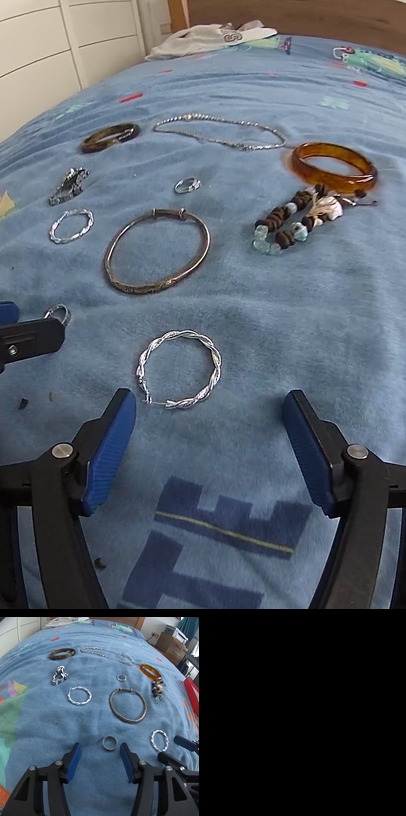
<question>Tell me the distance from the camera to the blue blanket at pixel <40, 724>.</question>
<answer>11.5 centimeters</answer>
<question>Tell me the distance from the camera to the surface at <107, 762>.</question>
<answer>10.7 centimeters</answer>
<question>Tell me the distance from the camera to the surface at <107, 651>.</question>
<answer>24.6 centimeters</answer>
